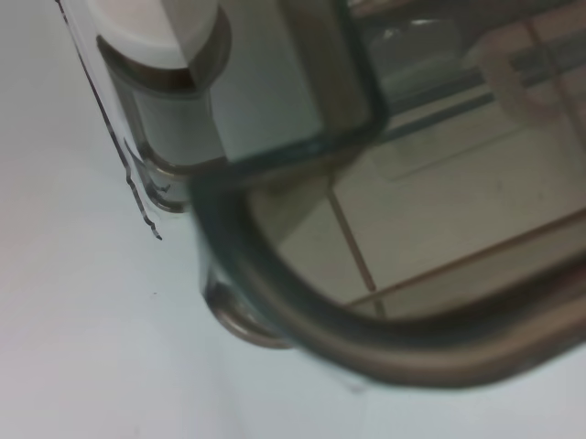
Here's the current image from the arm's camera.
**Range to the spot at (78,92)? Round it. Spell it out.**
Thirty-one centimetres.

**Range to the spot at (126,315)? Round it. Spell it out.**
Twenty-nine centimetres.

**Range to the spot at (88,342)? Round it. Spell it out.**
Twenty-nine centimetres.

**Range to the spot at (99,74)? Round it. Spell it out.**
Thirty-one centimetres.

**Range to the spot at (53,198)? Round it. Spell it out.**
Thirty centimetres.

